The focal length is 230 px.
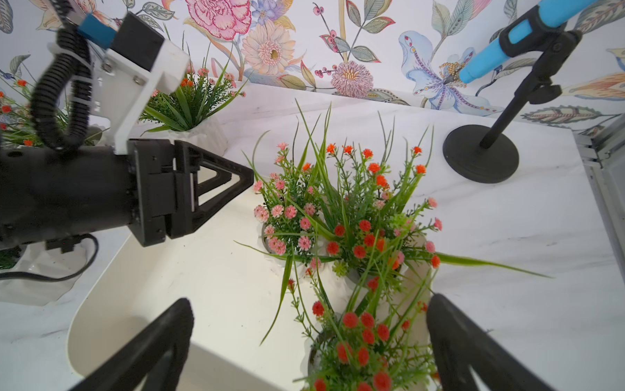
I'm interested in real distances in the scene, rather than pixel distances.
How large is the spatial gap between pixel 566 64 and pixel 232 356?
62.7 cm

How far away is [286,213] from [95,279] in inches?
14.15

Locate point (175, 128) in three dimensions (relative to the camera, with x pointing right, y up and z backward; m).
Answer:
(-0.218, 0.100, -0.359)

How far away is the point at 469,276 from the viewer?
32.4 cm

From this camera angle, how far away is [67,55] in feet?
0.441

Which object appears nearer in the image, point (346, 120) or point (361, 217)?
point (361, 217)

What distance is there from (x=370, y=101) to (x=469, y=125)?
0.621 feet

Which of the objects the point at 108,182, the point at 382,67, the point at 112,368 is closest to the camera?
the point at 112,368

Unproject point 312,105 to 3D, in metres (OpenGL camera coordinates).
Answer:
(0.000, 0.185, -0.504)

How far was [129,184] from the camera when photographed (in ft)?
0.505

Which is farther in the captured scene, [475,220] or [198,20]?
[198,20]

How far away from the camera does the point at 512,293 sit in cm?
31.2

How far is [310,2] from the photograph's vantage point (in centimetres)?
39.5

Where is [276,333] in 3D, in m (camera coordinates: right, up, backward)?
(-0.047, -0.162, -0.305)

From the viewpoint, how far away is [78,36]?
0.140 metres

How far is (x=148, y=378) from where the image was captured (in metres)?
0.084

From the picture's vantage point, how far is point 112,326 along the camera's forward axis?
0.301 metres

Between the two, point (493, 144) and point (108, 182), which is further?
point (493, 144)

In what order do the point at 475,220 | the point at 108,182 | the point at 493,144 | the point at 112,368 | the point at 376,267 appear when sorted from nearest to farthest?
the point at 112,368
the point at 108,182
the point at 376,267
the point at 475,220
the point at 493,144

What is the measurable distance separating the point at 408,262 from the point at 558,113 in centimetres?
46.1

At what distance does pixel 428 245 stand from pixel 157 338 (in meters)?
0.205

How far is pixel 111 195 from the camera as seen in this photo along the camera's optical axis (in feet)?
0.482

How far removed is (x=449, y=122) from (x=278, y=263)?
40.2cm
